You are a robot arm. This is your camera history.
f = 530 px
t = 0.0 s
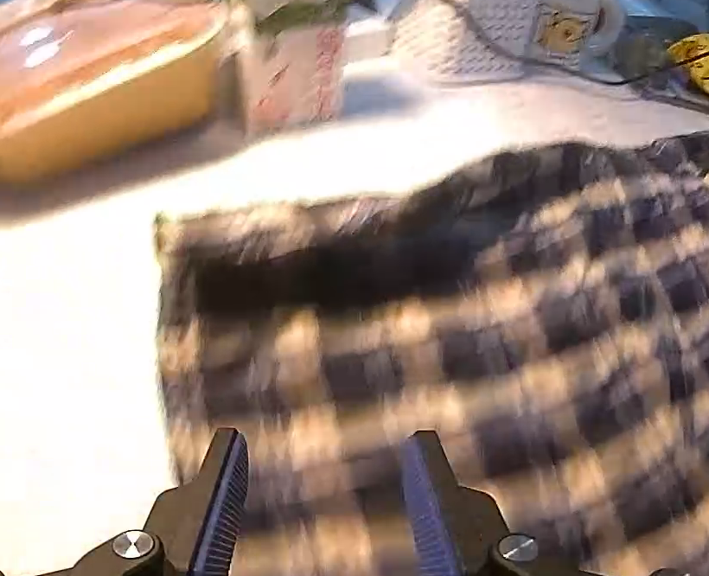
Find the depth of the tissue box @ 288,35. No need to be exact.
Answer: Around 10 inches.
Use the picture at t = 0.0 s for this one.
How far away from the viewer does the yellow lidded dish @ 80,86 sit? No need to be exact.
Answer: Around 8 inches.
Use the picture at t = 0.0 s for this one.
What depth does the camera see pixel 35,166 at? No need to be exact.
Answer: Around 9 inches.
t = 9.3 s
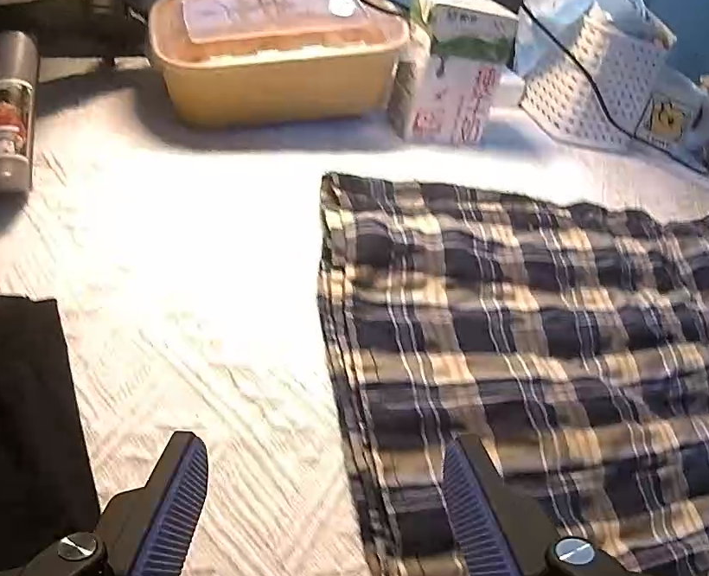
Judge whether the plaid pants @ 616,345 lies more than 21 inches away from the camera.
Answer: No.
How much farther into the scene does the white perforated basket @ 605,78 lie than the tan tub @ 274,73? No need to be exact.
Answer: Around 4 inches.
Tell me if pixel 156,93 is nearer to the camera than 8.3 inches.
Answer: No.
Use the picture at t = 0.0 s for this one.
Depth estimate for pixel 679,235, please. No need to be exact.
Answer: Around 9 inches.
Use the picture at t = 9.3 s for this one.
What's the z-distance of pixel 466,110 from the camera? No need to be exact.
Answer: Around 14 inches.
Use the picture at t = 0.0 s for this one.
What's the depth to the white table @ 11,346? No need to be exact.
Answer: Around 7 inches.
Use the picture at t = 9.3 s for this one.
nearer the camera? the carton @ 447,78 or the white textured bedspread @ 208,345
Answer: The white textured bedspread.
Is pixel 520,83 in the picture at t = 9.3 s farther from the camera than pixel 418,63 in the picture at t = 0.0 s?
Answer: Yes.
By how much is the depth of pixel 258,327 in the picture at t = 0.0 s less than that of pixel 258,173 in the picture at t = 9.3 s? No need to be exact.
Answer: 5 inches.
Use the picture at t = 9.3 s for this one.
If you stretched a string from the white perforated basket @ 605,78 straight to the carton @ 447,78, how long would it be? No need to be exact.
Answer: Around 6 inches.
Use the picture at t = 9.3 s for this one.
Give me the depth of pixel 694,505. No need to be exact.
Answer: Around 7 inches.
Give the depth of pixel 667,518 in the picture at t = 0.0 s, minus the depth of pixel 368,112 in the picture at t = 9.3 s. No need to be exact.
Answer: -9 inches.
